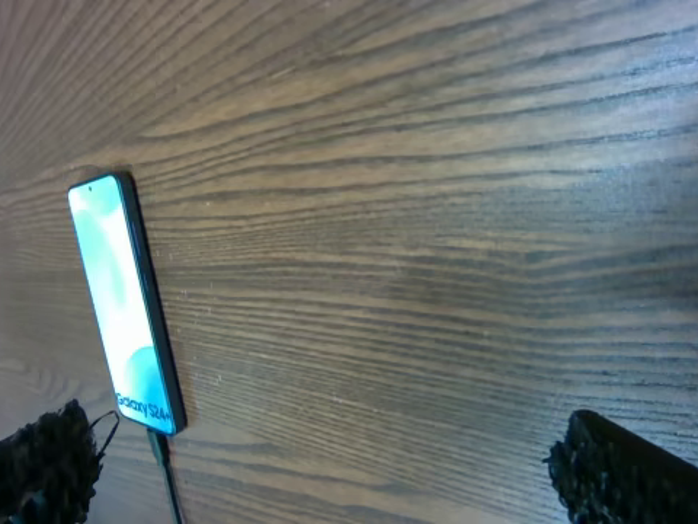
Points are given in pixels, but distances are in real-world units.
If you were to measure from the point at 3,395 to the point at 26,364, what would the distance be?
0.126 m

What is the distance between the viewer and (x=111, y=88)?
25.3 centimetres

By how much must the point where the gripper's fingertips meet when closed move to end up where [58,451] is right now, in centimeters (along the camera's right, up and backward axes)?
(-4.7, 0.2, 1.6)

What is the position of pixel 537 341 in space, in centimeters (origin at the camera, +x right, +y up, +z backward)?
(5.5, -2.3, -14.0)

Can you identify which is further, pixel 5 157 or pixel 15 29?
pixel 5 157

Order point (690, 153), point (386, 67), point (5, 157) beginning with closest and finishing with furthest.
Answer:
point (690, 153) < point (386, 67) < point (5, 157)

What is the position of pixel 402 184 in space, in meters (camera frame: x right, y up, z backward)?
(0.017, 0.026, -0.156)

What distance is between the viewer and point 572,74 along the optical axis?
12.0 cm

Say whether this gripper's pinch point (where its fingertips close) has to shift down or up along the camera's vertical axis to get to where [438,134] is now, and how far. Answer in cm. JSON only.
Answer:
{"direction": "up", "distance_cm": 7.3}

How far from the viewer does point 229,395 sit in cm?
24.5

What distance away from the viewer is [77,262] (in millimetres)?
328

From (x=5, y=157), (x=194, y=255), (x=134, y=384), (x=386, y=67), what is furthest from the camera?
(x=5, y=157)

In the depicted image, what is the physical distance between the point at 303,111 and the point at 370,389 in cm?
10.9

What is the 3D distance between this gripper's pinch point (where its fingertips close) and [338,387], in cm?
10.1

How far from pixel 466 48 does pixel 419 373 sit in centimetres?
10.6

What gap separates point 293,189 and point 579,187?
4.09 inches

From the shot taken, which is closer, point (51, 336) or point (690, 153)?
point (690, 153)

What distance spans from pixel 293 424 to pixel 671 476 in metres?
0.171

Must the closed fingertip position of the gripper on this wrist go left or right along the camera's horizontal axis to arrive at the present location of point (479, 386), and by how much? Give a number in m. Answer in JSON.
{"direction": "right", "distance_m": 0.045}

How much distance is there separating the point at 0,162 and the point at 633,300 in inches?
18.05

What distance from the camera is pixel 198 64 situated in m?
0.205

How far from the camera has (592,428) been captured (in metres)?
0.088

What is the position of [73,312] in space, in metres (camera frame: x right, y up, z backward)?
(-0.210, -0.038, -0.353)

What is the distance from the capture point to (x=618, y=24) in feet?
0.366

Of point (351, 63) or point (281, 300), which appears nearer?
point (351, 63)

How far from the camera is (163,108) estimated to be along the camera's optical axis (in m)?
0.228

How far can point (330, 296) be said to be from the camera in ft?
0.610
